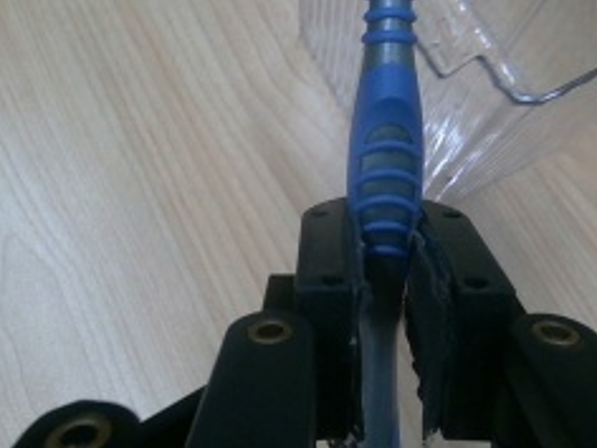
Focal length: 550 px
[request] Can you tell how far point 236,175 is from the camera? Roughly is fine.
[reply] 9 inches
[request] Give the pixel coordinates of a blue toothbrush.
[reply] 388,130
